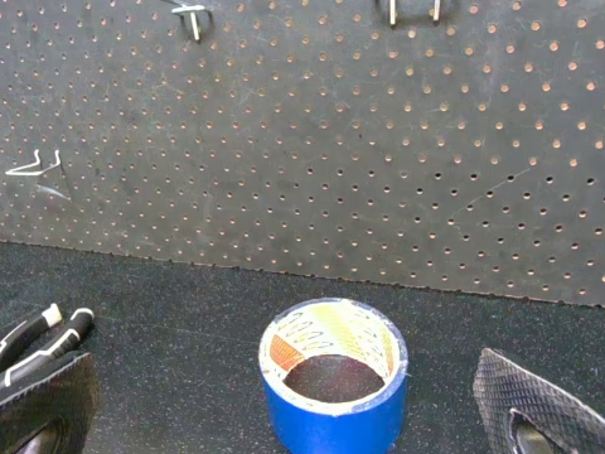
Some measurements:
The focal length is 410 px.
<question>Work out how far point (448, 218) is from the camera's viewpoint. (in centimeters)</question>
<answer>34.1</answer>
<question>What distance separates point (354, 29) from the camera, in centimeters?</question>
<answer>30.3</answer>
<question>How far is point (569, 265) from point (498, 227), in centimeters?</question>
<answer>6.1</answer>
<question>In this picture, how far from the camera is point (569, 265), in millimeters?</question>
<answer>330</answer>
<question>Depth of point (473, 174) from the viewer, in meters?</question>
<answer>0.322</answer>
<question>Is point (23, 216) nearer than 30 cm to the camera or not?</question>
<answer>no</answer>
